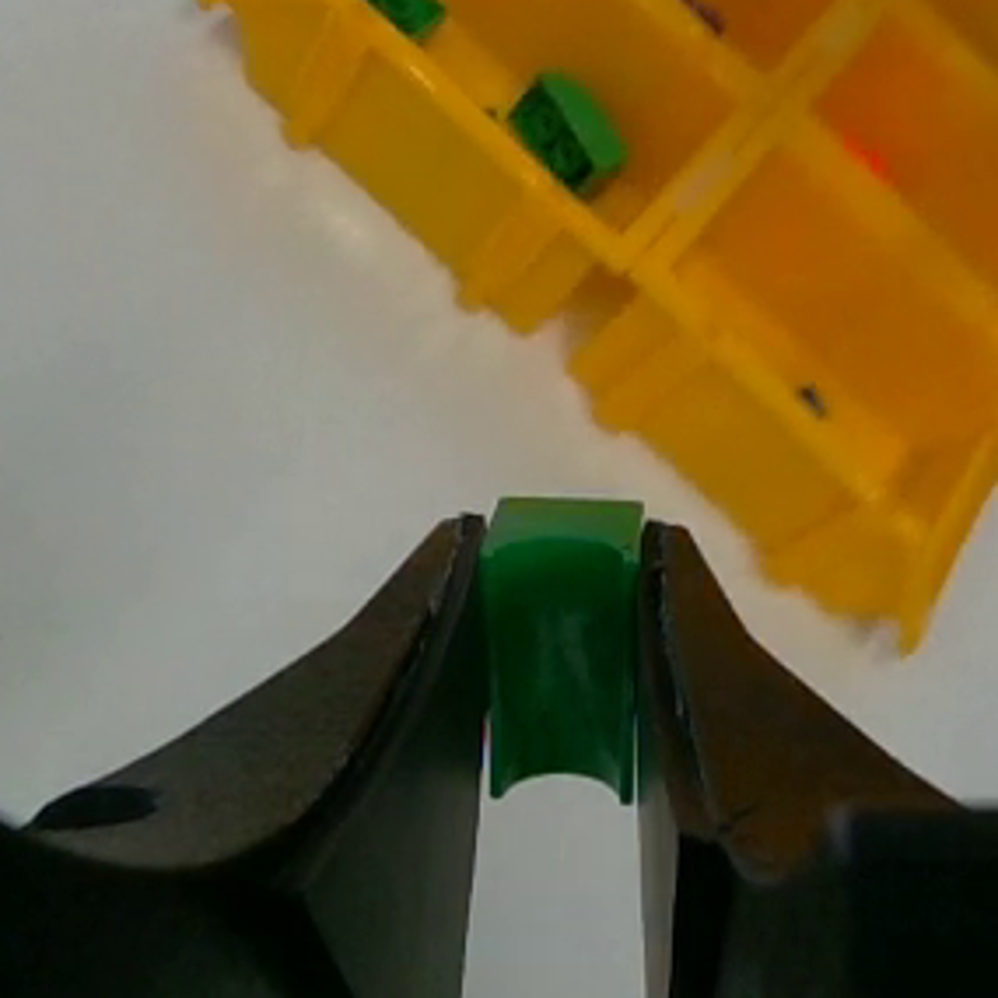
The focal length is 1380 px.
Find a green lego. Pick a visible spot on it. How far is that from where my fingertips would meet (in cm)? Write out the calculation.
Where the fingertips would meet: at (560, 546), depth ~ 14.9 cm
Green lego: at (555, 558), depth ~ 13.0 cm
Forward = object depth - fingertip depth = 13.0 - 14.9 = -1.9 cm
Right of the fingertips ~ 0.0 cm
Down from the fingertips ~ -0.1 cm
Total distance = sqrt(forward**2 + right**2 + down**2) = sqrt((-1.9)**2 + 0.0**2 + (-0.1)**2) = 1.9 cm
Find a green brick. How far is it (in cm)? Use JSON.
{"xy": [562, 120], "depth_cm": 55.1}
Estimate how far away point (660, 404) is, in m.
0.51
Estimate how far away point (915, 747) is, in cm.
53.7
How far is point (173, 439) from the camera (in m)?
0.44
